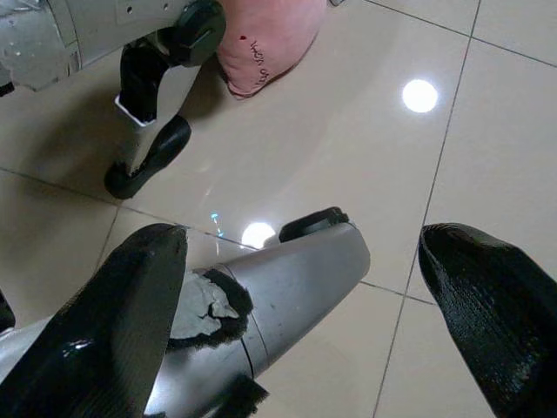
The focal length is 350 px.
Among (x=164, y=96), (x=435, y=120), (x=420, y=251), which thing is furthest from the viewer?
(x=435, y=120)

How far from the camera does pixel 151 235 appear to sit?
0.09 m

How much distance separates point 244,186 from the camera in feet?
2.15

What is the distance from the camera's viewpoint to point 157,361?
0.269ft

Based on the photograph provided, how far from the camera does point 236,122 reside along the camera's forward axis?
0.66 metres

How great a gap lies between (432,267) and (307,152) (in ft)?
1.92

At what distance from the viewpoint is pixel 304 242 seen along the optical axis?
0.882 ft

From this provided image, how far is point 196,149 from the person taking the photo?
2.147 feet

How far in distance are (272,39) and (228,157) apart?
0.22 m

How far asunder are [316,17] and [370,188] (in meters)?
0.32

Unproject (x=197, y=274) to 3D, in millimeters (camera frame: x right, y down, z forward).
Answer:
(-43, 37, 190)

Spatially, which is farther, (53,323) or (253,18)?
(253,18)

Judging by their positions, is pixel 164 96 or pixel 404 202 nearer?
pixel 164 96

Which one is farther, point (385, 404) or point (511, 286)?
point (385, 404)

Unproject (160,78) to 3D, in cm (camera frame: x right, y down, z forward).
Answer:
(-13.4, -14.4, 40.4)

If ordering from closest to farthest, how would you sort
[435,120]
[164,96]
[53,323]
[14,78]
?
[53,323] → [14,78] → [164,96] → [435,120]

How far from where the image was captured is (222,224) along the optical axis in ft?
2.12

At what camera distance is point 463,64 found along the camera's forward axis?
0.72 m

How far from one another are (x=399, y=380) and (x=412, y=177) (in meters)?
0.38

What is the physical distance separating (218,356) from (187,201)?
19.52 inches

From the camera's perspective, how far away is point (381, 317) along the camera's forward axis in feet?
2.13

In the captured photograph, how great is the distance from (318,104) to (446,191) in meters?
0.30

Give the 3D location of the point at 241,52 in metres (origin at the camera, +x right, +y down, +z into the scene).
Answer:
(-0.057, -0.240, 0.557)
